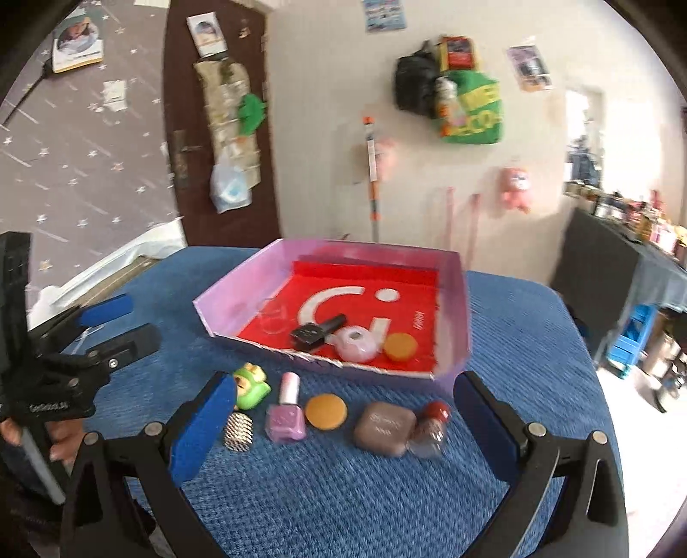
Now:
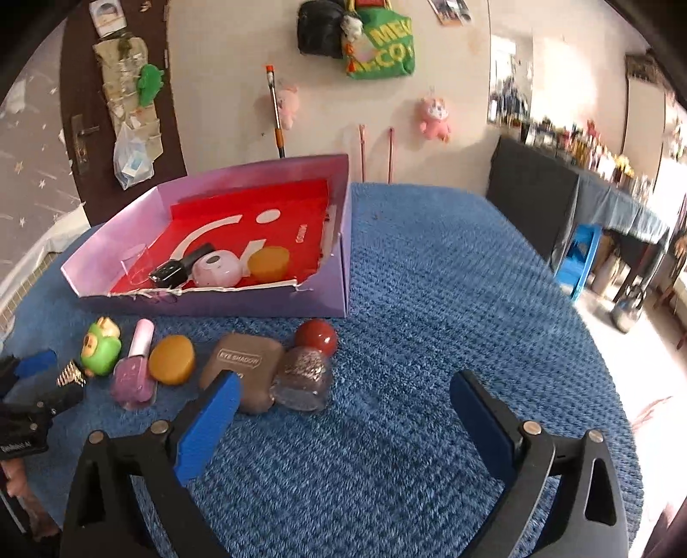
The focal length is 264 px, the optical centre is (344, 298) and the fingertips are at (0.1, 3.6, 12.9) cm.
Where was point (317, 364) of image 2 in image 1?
[440, 430]
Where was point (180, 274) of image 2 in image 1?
[321, 339]
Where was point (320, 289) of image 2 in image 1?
[445, 379]
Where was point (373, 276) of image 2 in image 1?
[471, 367]
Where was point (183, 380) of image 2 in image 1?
[334, 428]
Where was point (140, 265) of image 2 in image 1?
[268, 314]
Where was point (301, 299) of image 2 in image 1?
[429, 384]
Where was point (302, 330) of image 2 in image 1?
[431, 407]
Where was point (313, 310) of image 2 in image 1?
[433, 391]
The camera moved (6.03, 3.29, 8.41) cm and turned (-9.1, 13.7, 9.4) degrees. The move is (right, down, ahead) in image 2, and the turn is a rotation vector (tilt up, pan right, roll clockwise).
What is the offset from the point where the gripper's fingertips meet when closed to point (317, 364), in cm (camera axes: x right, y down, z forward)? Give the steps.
Match in image 1: (440, 430)
Lens distortion: too large to triangulate
Depth by eye ≈ 13.3 cm
Right of the camera = (x - centre x) · depth / focal length = (317 - 344) · 13.3 / 264 = -1.4 cm
Down from the camera = (y - centre y) · depth / focal length = (364 - 298) · 13.3 / 264 = 3.3 cm
From the fingertips = (right, down, depth) - fingertips = (-1.4, 3.3, 13.3) - (0.1, 3.6, 12.9) = (-1.5, -0.3, 0.4) cm
Would closing now pinch that exact spot? yes
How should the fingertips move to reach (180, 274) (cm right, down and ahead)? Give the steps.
Match in image 1: (321, 339)
Lens distortion: too large to triangulate
Depth by eye ≈ 21.6 cm
Right of the camera ≈ -15.6 cm
Down from the camera ≈ -2.3 cm
From the fingertips = (right, down, depth) - fingertips = (-15.6, -2.3, 21.6) - (0.1, 3.6, 12.9) = (-15.7, -5.9, 8.7) cm
Would closing now pinch that exact spot? no
